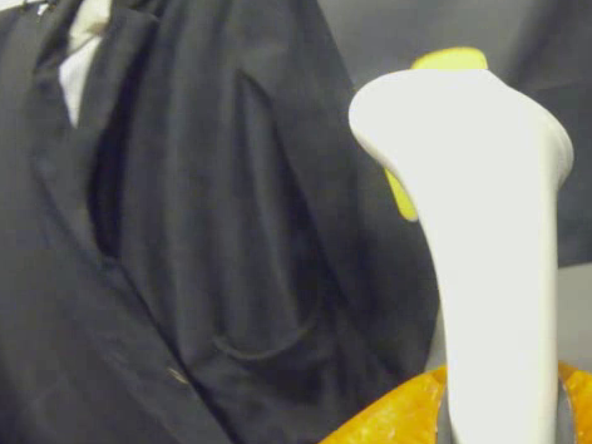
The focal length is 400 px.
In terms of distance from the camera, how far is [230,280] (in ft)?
0.951

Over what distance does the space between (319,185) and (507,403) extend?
0.675 ft

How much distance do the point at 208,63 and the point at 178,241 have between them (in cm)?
14.1

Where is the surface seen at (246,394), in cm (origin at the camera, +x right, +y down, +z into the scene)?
(-6.2, 16.3, 32.2)

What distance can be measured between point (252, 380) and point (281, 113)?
0.229m

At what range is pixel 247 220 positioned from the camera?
0.909 ft

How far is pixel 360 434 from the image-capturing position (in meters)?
0.095

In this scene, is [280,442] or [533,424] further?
[280,442]

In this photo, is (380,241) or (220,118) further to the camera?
(380,241)

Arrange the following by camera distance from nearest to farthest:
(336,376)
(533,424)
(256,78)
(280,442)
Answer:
1. (533,424)
2. (256,78)
3. (336,376)
4. (280,442)

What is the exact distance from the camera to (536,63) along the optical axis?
0.527 m

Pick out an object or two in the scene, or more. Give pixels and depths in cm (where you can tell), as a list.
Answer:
- white garment steamer (488,275)
- black jacket (197,186): 28.1 cm

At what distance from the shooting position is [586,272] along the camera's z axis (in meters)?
0.373

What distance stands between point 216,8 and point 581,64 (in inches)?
23.07

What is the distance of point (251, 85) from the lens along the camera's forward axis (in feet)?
0.851

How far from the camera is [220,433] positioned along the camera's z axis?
35.8 centimetres

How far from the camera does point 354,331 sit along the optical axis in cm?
30.4

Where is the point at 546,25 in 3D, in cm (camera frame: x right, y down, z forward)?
(36.3, -37.7, 48.9)
